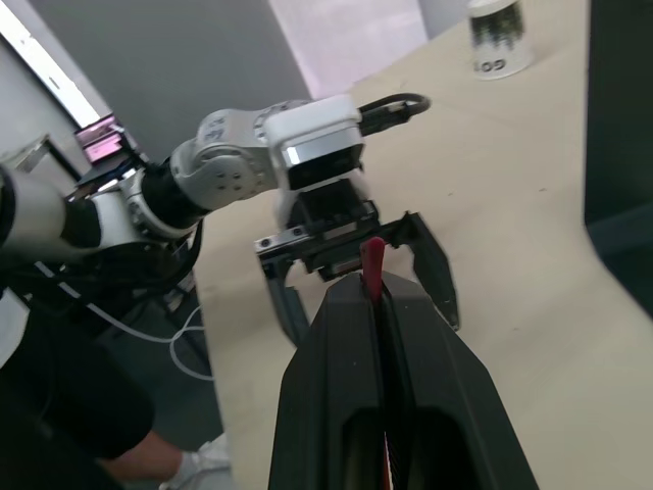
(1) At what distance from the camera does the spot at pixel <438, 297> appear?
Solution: ~22.5cm
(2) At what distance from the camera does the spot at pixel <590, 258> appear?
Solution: ~27.0cm
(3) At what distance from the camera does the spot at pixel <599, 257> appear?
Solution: ~26.5cm
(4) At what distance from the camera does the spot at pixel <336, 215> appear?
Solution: ~23.9cm
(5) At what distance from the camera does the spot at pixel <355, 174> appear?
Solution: ~24.8cm
